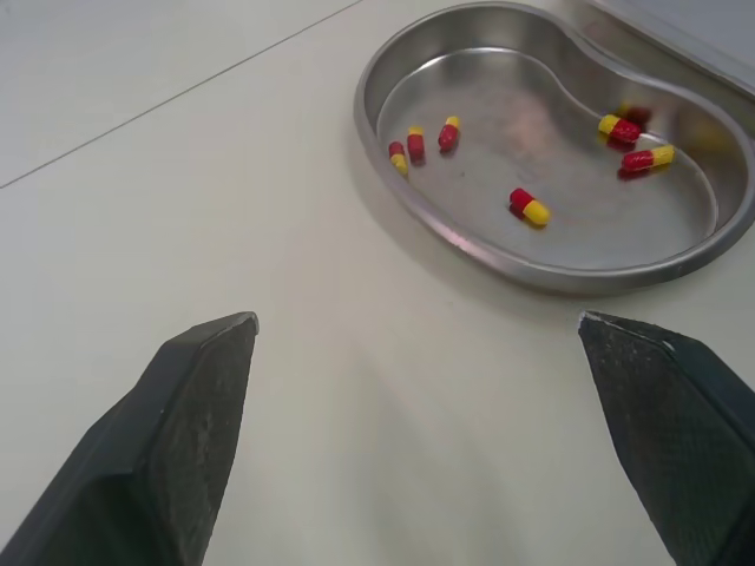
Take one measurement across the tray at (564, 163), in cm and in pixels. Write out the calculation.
True span ~ 17.4 cm
Endpoints: (372, 60), (723, 250)
Span in pixels = sqrt((723 - 372)**2 + (250 - 60)**2) = 399 px
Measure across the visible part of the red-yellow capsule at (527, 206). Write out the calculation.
True span ~ 2.0 cm
Endpoints: (511, 193), (547, 222)
Span in pixels = sqrt((547 - 511)**2 + (222 - 193)**2) = 46 px
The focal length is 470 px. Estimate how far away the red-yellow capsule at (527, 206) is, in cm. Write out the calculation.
Distance = focal length * true span / span in pixels = 470 * 2.0 / 46 = 20.4 cm
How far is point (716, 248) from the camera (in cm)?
15.8
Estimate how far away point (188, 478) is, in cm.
6.5
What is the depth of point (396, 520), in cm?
14.9
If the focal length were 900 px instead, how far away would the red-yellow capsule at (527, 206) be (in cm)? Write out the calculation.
Distance = focal length * true span / span in pixels = 900 * 2.0 / 46 = 39.1 cm
